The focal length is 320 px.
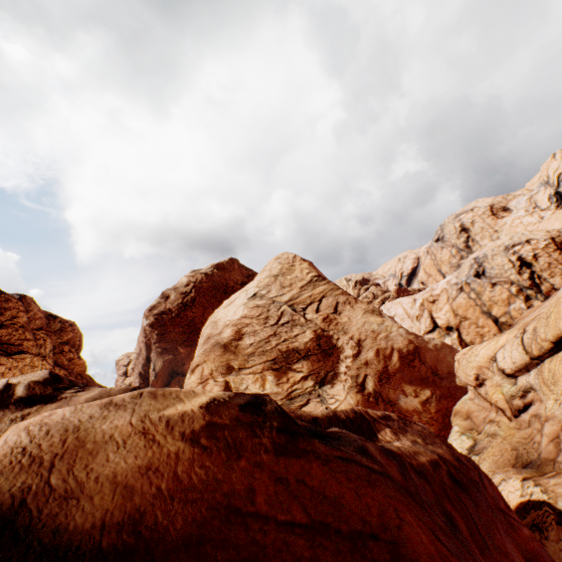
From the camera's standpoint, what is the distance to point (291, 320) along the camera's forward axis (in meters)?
33.0

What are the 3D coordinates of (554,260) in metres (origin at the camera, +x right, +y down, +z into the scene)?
(35.58, -2.62, 40.37)

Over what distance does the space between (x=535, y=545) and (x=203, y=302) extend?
5102 cm

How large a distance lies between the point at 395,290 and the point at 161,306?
53803mm

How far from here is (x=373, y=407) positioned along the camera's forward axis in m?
26.9

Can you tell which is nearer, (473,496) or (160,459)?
(160,459)

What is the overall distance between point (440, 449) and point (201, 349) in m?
30.2

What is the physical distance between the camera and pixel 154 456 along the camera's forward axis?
3987 mm

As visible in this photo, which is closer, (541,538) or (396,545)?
(396,545)

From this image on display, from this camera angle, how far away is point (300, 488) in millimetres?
4066

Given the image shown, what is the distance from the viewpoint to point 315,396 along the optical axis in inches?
1114

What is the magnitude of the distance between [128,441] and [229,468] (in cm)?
135

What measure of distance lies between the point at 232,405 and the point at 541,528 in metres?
14.3

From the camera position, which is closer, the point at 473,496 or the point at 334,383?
the point at 473,496

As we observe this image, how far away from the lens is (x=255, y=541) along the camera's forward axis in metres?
3.46

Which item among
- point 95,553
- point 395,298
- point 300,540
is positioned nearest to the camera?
point 95,553

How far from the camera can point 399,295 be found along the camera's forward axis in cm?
7702

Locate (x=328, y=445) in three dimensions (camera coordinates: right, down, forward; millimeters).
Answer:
(804, 2764, 5252)

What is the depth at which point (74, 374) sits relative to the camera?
102ft

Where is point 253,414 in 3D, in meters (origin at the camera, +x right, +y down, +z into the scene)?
(-0.40, 1.96, 4.62)

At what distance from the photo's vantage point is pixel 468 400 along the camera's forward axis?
21.2 meters

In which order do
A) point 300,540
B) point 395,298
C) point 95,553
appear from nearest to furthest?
point 95,553, point 300,540, point 395,298

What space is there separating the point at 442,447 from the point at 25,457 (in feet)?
31.2
